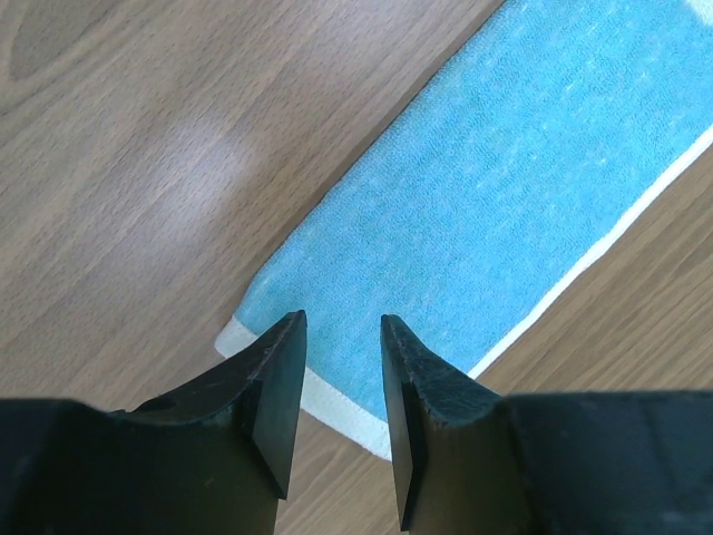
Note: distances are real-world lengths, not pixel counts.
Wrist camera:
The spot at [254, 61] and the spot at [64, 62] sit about 7.0 cm from each other.
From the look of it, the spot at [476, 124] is 19.6 cm from the camera.
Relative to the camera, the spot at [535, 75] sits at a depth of 19.2 cm.
